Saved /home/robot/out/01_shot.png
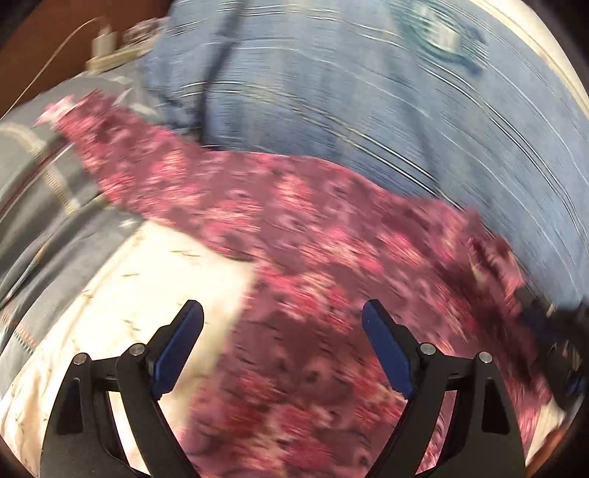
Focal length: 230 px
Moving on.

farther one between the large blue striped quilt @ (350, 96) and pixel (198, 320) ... The large blue striped quilt @ (350, 96)
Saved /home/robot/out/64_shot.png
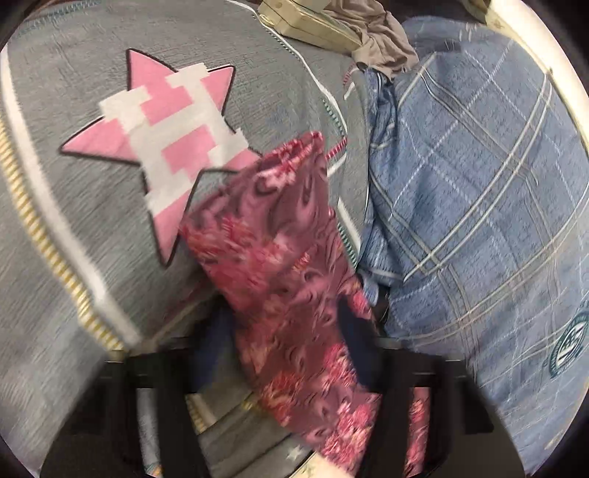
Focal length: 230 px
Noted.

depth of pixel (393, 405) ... 4 cm
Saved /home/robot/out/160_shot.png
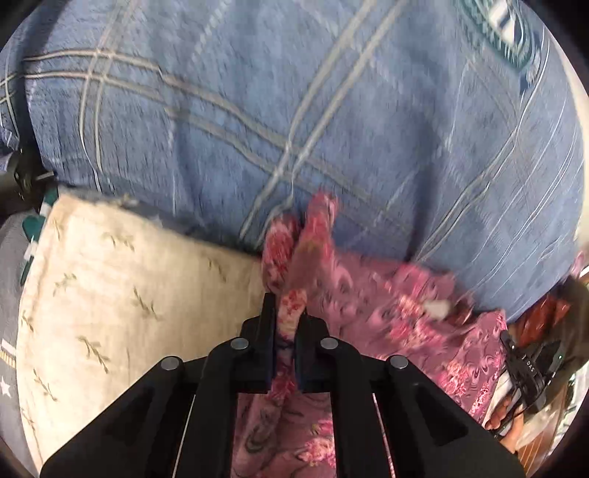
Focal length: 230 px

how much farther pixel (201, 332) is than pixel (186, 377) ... 5 cm
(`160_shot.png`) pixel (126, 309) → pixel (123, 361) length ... 3 cm
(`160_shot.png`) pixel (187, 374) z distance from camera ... 6 cm
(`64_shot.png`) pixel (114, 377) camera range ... 4 cm
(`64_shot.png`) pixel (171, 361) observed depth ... 6 cm
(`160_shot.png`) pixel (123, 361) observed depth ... 9 cm
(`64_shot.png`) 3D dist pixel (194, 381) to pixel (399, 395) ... 6 cm
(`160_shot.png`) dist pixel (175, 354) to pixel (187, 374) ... 5 cm
